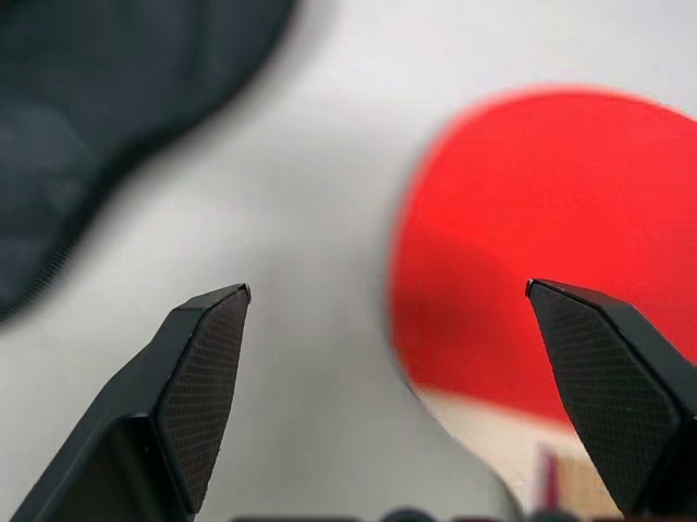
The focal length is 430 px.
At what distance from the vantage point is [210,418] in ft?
0.248

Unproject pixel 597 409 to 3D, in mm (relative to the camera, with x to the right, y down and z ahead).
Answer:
(46, 27, 77)

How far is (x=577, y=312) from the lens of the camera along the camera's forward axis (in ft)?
0.273

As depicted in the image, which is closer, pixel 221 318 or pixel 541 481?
pixel 221 318

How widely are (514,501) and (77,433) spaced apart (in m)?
0.152

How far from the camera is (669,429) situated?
60 mm

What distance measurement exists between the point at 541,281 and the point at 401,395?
80 mm

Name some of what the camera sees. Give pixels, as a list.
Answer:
- red blade (555,249)

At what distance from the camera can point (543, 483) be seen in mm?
156

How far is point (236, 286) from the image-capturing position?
101mm

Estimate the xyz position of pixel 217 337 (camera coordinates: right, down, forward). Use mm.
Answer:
(-24, 15, 82)

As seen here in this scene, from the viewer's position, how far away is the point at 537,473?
0.514ft

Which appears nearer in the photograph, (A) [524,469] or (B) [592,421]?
(B) [592,421]

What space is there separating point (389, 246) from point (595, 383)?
11.5 centimetres

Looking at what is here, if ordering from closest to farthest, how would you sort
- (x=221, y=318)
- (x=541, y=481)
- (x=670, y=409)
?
(x=670, y=409) < (x=221, y=318) < (x=541, y=481)

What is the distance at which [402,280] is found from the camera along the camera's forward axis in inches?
6.94

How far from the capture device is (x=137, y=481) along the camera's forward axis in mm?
59
